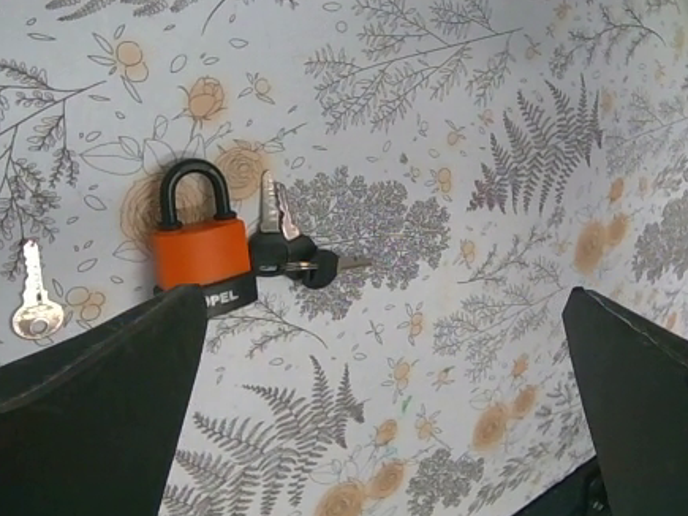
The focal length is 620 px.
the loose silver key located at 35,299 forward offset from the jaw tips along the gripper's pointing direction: 5.9 cm
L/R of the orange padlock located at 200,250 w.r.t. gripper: left
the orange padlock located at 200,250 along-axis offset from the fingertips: 8.7 cm
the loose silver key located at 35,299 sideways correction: left: 14.8 cm
